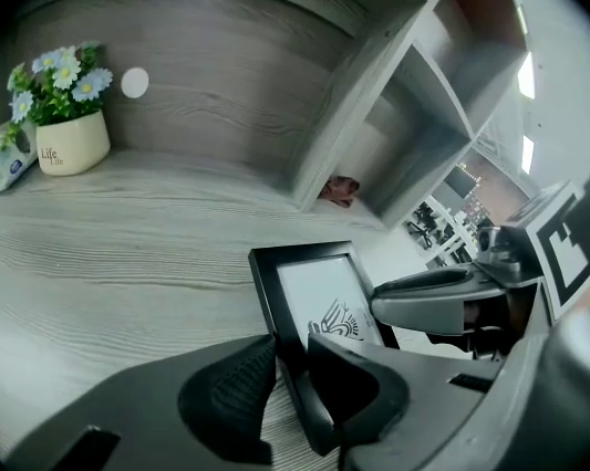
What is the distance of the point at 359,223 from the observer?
0.327m

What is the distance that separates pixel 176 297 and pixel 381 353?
14.4cm

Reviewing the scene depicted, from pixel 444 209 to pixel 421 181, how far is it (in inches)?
81.86

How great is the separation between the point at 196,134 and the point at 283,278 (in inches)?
11.39

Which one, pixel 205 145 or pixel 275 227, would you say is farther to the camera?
pixel 205 145

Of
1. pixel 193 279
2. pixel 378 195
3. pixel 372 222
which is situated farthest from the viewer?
pixel 378 195

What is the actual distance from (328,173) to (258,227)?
0.399 feet

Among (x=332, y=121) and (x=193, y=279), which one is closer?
(x=193, y=279)

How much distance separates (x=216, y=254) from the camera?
0.508 feet

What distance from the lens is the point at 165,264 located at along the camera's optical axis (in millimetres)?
126

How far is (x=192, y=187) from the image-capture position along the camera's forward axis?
0.674 feet

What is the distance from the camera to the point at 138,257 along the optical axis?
11.7cm

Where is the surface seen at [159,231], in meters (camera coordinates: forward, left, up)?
(0.143, 0.138, 0.006)

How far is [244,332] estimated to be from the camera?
0.384ft

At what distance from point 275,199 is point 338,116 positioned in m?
0.151

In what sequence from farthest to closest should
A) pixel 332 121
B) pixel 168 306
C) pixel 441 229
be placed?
pixel 441 229 > pixel 332 121 > pixel 168 306

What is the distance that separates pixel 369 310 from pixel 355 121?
20.9cm

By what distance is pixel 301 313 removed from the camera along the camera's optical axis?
0.371ft

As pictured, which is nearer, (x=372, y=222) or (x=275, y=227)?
(x=275, y=227)

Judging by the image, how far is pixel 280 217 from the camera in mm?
235

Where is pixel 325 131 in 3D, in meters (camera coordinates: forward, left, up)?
(0.223, -0.045, 0.153)

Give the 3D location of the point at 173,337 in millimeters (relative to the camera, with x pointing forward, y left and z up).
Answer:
(92, 89, -73)

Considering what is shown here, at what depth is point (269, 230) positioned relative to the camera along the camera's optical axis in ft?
0.682
